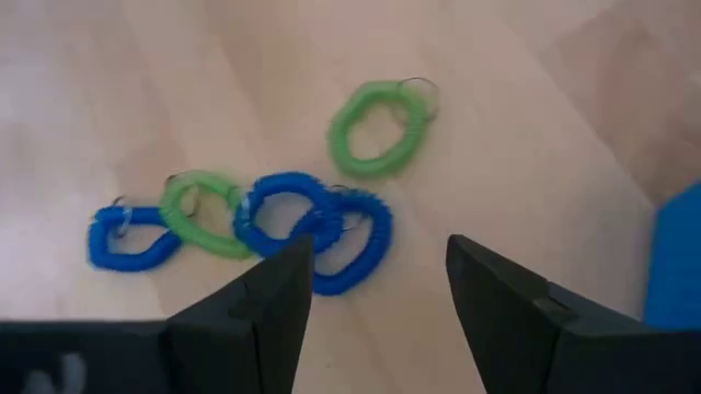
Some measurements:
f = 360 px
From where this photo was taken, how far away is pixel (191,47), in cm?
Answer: 21.5 cm
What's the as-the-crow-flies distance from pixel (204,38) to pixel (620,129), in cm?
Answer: 23.2 cm
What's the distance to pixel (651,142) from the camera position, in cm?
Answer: 16.5 cm
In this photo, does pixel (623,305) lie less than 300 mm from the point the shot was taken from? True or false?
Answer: true
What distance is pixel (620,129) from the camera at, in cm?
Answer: 16.8 cm
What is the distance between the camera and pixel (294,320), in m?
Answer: 0.081 m
